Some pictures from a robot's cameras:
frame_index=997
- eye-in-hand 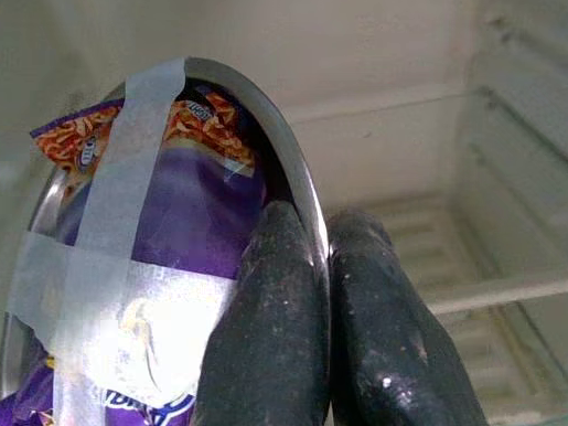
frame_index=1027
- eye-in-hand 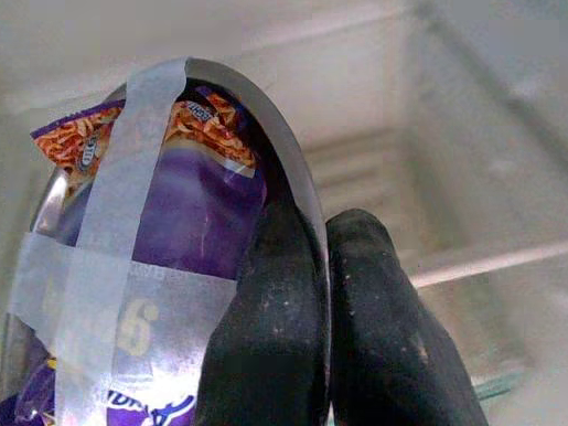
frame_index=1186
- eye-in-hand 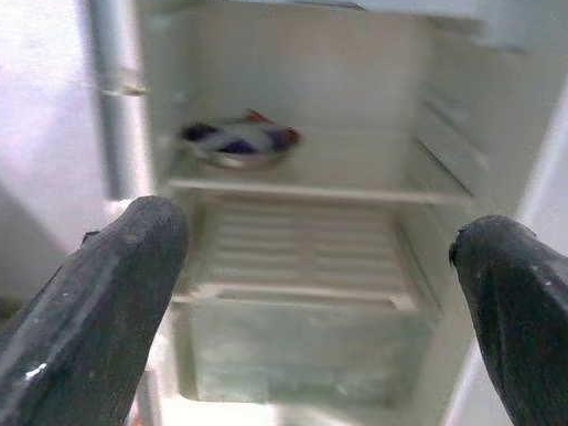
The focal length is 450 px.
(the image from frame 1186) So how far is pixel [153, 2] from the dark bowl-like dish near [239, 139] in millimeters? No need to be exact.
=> 218 mm
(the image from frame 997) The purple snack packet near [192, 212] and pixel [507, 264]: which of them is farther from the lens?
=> Pixel [507, 264]
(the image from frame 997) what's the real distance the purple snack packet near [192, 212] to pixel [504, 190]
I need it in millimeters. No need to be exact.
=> 366 mm
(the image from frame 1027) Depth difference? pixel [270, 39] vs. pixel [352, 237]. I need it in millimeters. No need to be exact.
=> 244 mm
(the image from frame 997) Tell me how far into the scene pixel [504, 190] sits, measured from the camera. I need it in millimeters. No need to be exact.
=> 401 mm
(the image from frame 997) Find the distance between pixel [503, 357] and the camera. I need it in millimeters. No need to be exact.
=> 383 mm
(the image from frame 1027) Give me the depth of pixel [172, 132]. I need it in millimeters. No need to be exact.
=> 117 mm
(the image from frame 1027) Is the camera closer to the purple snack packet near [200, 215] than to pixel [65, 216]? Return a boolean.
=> True
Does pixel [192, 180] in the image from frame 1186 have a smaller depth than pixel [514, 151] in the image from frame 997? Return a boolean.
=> False
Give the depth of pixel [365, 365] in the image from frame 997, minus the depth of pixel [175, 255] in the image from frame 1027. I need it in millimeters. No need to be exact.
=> -46 mm
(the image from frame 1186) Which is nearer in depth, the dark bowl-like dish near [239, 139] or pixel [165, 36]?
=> Pixel [165, 36]
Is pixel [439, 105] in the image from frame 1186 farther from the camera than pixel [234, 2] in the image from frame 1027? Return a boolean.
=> True
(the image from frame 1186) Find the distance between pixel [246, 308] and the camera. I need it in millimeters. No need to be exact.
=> 622 mm
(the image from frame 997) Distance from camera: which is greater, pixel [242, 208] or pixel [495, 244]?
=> Pixel [495, 244]
